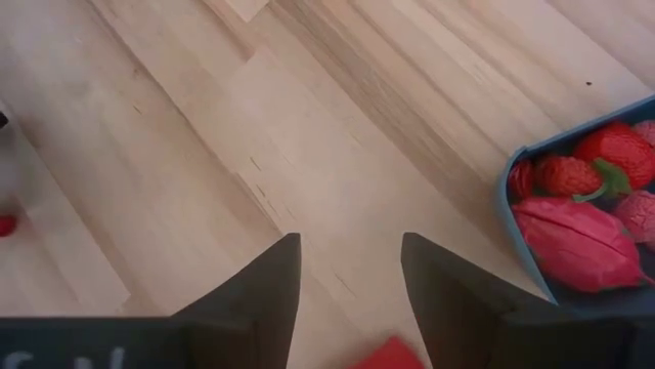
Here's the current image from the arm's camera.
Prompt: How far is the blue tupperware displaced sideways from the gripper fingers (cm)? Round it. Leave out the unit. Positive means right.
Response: 15

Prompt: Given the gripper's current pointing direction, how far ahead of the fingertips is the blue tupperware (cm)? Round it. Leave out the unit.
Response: 5

